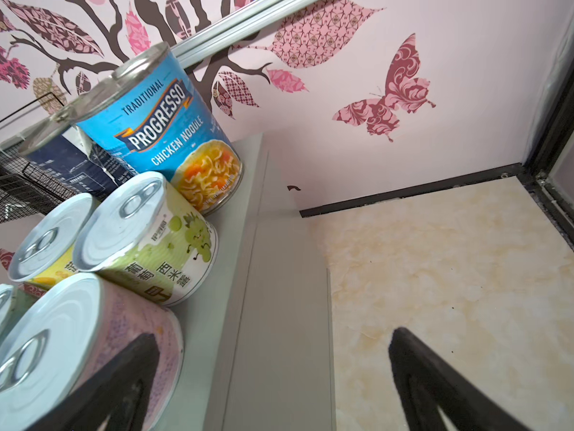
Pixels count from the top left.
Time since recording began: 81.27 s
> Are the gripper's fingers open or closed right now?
Open.
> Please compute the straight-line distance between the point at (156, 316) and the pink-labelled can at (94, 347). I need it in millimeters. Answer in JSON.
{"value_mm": 44}
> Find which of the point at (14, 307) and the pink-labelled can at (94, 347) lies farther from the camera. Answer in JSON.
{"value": "point at (14, 307)"}
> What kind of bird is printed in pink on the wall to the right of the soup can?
It isn't a bird; the pink print on the wall there is a butterfly.
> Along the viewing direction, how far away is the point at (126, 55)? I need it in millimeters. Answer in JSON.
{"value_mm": 394}
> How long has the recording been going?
81.27 s
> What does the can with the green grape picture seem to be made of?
It seems to be made of metal, with a printed label around it.
